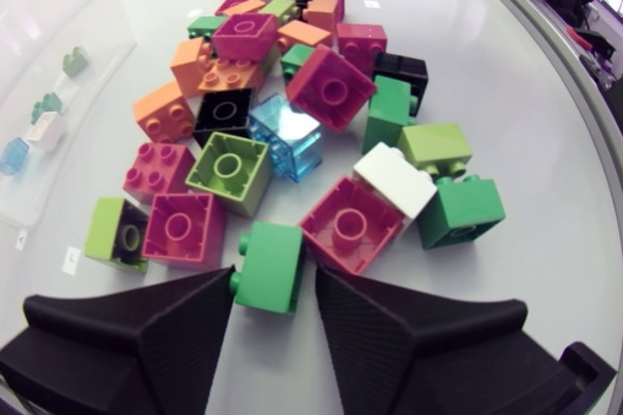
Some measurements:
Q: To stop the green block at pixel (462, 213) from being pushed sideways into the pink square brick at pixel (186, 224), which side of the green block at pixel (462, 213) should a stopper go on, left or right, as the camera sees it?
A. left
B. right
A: A
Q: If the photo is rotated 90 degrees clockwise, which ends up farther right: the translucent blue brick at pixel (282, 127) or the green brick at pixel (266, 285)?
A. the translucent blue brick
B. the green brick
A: A
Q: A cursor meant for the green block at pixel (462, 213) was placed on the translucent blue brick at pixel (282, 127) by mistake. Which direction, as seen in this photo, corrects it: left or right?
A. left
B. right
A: B
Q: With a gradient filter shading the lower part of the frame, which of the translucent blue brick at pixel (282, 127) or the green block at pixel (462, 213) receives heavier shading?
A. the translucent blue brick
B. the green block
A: B
